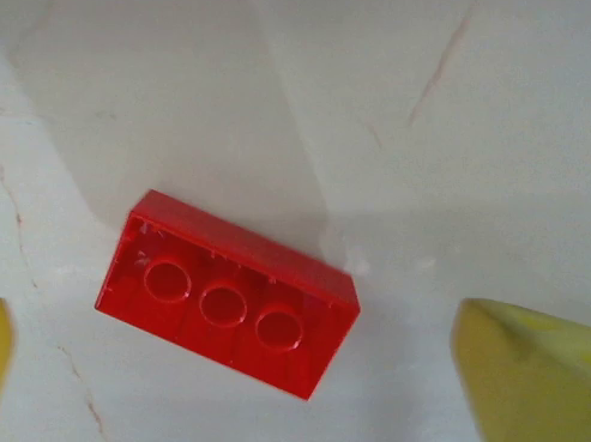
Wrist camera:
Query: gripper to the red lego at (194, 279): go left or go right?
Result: left
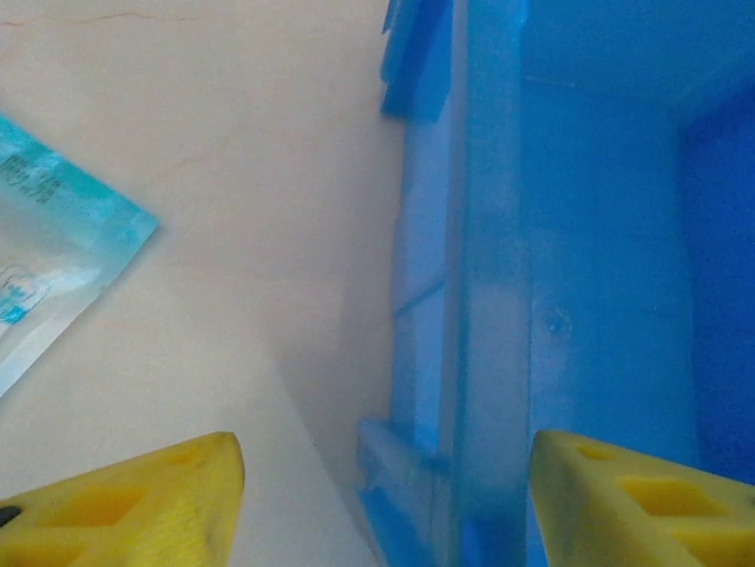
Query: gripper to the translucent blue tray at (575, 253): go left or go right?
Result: right
